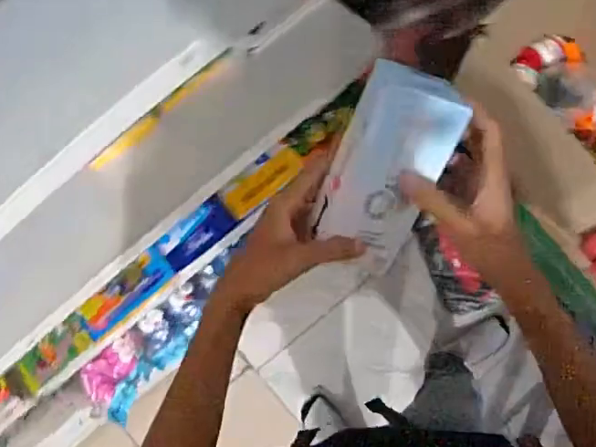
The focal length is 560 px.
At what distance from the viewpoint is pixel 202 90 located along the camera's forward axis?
33.29 inches

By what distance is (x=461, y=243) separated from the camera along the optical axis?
41.0 cm

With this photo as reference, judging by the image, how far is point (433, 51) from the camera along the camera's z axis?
101.1 centimetres

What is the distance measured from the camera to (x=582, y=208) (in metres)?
0.670

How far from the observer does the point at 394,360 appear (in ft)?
4.596

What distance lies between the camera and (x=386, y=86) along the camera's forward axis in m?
0.388
